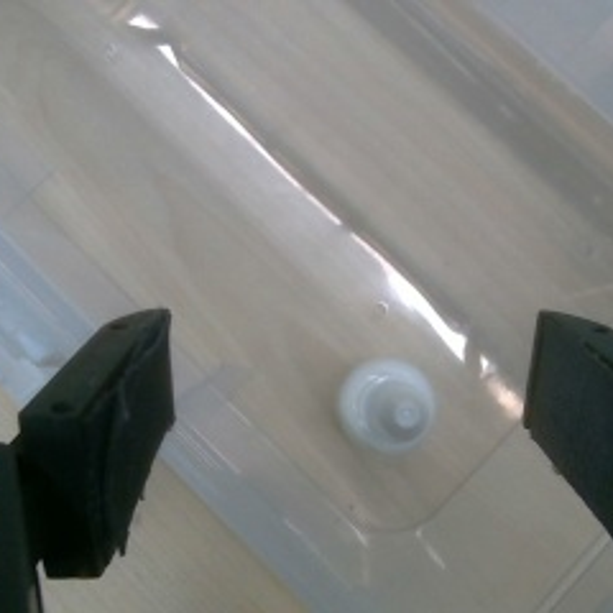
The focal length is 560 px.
Query: Hey, how wide's the small white cap (cm)? Return JSON.
Result: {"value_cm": 4.0}
Query: Looking at this photo, what's the depth of the small white cap (cm)? Return JSON.
Result: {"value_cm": 22.9}
